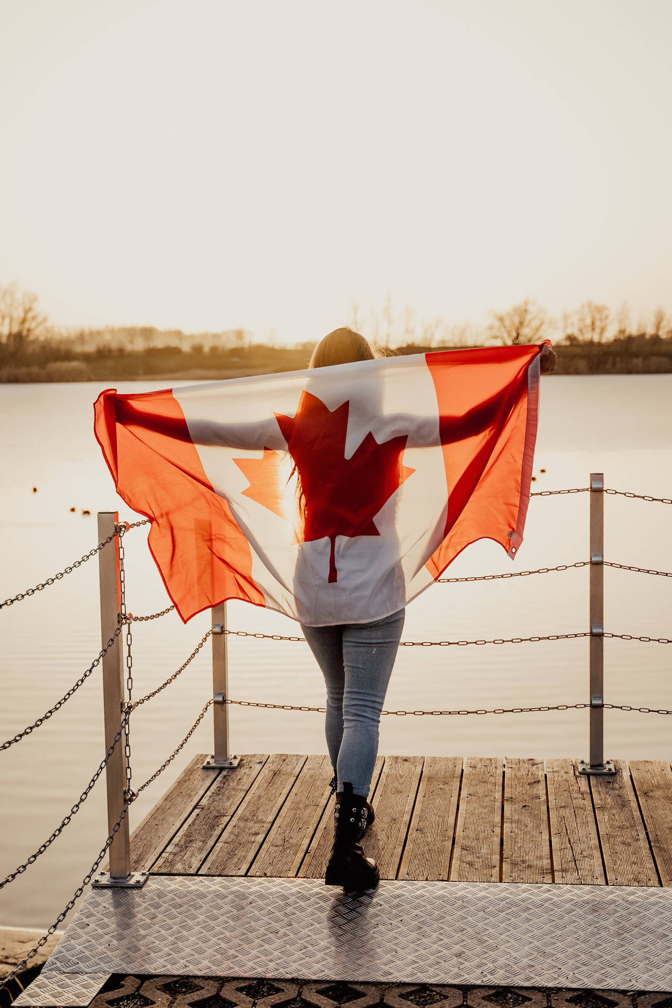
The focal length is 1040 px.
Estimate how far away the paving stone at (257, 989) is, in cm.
287.3
